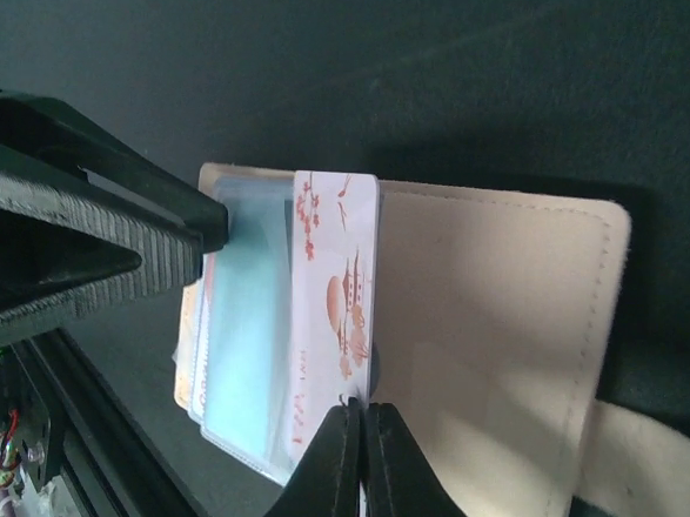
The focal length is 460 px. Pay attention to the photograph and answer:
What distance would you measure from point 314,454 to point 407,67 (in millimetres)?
104

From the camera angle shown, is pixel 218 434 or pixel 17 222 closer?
pixel 17 222

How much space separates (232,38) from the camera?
0.184 metres

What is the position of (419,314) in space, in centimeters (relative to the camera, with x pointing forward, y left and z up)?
(11.8, -1.9, -1.4)

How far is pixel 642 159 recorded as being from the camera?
0.090 meters

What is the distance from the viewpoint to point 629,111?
0.092 m

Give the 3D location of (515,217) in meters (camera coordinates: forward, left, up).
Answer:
(0.102, -0.038, 0.009)

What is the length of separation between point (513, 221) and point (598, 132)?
0.025 metres

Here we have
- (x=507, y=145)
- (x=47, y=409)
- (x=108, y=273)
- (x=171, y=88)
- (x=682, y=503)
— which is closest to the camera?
(x=682, y=503)

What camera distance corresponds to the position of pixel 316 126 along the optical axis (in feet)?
0.497

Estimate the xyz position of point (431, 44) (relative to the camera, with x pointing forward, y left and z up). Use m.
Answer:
(0.123, -0.023, 0.057)

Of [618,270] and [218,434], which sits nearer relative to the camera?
[618,270]

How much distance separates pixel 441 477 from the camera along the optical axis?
114 mm

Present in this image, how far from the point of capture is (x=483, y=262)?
4.19 inches

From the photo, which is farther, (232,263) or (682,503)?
(232,263)

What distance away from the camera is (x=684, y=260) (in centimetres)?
8.5

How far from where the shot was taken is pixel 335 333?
3.74 inches

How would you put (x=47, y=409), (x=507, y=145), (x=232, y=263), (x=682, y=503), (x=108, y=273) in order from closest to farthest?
(x=682, y=503), (x=507, y=145), (x=108, y=273), (x=232, y=263), (x=47, y=409)

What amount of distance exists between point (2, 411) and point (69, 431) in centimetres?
8.7

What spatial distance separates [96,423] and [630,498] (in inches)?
11.38

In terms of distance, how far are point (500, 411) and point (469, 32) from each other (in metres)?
0.093

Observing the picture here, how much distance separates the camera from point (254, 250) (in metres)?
0.153

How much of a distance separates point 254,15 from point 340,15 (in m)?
0.046
